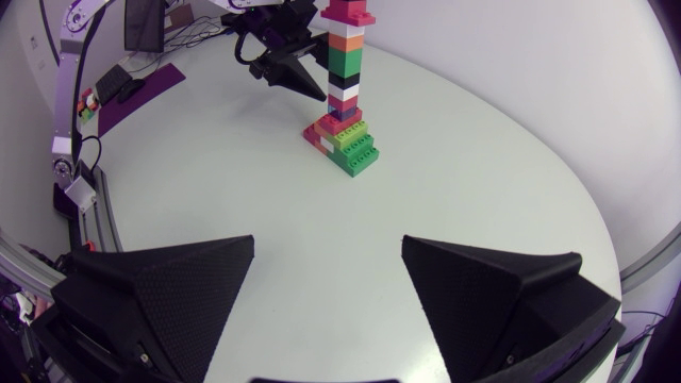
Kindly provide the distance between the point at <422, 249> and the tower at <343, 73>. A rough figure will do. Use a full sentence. The point at <422, 249> and the tower at <343, 73> sit about 26 centimeters from each other.
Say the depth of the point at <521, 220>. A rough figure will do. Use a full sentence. The point at <521, 220> is at a depth of 34 centimeters.
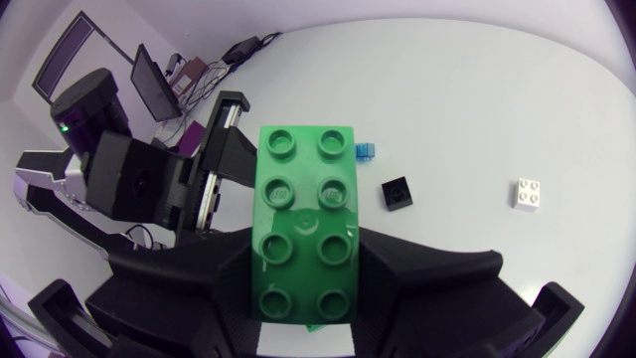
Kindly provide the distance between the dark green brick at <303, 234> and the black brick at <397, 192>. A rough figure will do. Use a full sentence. The dark green brick at <303, 234> and the black brick at <397, 192> sit about 21 centimeters from each other.
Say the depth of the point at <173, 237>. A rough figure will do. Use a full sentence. The point at <173, 237> is at a depth of 50 centimeters.
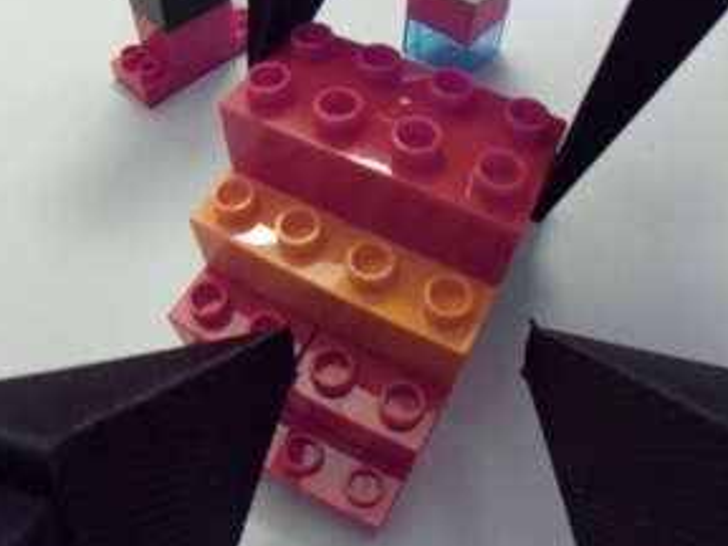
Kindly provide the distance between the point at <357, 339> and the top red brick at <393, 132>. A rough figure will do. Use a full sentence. The point at <357, 339> and the top red brick at <393, 132> sit about 5 centimeters from each other.
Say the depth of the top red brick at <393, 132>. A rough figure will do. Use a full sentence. The top red brick at <393, 132> is at a depth of 10 centimeters.
